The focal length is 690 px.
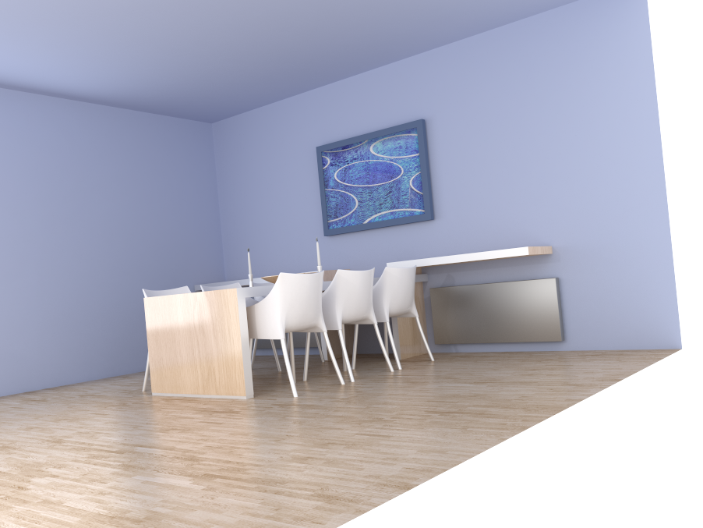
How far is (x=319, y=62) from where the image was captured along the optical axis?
6.23 m

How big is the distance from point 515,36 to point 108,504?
15.9 ft

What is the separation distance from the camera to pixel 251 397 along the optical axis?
14.6 ft

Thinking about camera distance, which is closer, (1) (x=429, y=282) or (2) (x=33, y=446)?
(2) (x=33, y=446)

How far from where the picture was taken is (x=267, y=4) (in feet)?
16.1

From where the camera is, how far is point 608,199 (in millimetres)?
5296

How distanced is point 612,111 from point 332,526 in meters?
4.35

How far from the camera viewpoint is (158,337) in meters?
4.96

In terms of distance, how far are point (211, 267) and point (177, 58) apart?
2684 millimetres

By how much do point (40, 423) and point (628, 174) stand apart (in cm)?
440

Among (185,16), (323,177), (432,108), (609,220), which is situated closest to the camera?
(185,16)

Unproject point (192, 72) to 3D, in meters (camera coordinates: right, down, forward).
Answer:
(-1.42, -1.71, 6.19)

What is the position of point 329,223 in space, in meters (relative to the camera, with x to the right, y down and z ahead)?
(-0.22, -0.40, 6.89)

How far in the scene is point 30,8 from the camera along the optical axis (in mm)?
4586

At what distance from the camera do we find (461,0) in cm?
517

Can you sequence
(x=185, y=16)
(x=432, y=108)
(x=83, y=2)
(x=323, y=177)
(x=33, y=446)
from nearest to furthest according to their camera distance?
(x=33, y=446), (x=83, y=2), (x=185, y=16), (x=432, y=108), (x=323, y=177)

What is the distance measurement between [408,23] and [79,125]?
11.0ft

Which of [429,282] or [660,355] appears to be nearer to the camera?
[660,355]

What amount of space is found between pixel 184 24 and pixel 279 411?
9.83ft

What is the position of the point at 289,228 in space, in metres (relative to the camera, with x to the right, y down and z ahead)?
(-0.66, -0.37, 7.31)

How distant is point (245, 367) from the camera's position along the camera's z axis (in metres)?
4.44

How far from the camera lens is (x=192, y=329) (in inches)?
186

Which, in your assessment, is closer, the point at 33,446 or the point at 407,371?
the point at 33,446
